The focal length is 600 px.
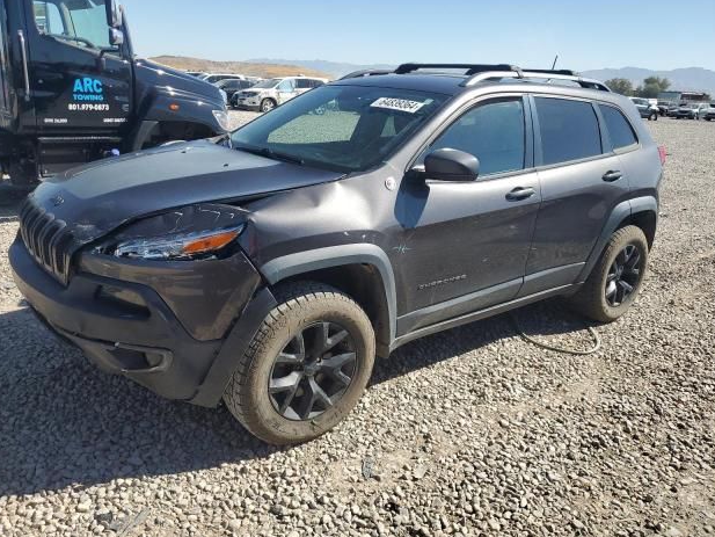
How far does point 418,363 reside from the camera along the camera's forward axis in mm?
3903

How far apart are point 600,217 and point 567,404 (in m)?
1.46

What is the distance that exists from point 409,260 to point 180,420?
4.77 feet

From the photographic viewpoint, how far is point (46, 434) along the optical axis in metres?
2.89

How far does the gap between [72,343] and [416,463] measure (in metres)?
1.72

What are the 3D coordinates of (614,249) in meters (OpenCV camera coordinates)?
(1.95, -0.14, 4.51)

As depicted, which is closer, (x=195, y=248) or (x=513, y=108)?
(x=195, y=248)

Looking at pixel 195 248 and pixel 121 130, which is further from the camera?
pixel 121 130

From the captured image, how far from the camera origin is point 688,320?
4.99 metres

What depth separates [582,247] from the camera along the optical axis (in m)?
4.25

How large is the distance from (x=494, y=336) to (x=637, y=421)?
1.20 m

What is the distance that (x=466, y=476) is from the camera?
288cm

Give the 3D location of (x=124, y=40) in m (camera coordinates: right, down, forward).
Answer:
(-2.77, -2.71, 7.08)

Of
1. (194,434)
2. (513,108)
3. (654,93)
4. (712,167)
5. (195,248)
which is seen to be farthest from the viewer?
(654,93)

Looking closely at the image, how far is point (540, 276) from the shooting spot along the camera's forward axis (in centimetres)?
403

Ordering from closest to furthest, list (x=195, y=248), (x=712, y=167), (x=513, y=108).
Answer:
(x=195, y=248) < (x=513, y=108) < (x=712, y=167)

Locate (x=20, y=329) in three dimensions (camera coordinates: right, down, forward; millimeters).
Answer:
(-2189, 398, 3883)

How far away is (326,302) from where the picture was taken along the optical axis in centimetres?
283

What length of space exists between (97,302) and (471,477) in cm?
189

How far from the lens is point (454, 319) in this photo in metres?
3.60

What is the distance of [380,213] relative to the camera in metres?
3.02

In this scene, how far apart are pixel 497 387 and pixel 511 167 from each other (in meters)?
1.38

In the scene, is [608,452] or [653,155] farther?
[653,155]
